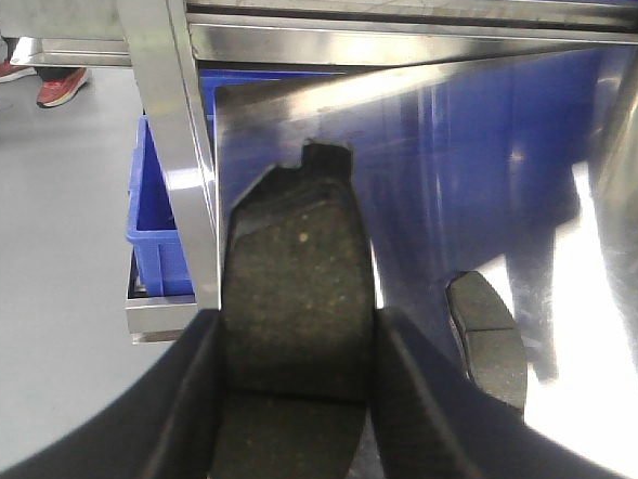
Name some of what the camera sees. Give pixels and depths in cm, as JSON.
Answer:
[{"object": "post", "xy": [172, 158], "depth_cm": 63.1}, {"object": "shiny steel tabletop", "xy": [476, 169], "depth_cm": 48.3}]

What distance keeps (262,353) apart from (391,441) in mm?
29

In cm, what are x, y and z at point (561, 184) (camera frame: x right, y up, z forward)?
(20.6, 4.7, 46.7)

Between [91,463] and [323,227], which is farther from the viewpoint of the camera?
[323,227]

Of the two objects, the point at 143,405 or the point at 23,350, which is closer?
the point at 143,405

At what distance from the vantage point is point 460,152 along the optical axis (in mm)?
502

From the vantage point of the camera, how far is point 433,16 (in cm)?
63.1

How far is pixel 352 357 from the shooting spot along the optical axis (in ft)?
0.362

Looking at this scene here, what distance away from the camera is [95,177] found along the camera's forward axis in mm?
1816

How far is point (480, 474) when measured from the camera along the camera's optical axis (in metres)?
0.064

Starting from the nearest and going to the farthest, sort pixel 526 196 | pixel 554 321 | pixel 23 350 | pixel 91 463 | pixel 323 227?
1. pixel 91 463
2. pixel 323 227
3. pixel 554 321
4. pixel 526 196
5. pixel 23 350

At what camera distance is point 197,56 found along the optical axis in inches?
22.05

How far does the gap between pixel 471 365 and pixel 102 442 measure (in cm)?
29.4

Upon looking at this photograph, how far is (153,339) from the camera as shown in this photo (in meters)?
1.030

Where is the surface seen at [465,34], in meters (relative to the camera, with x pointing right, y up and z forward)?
(0.166, 0.233, 0.609)

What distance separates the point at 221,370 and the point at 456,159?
0.424 m

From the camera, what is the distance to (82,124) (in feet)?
6.719

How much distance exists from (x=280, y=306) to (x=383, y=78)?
0.529m
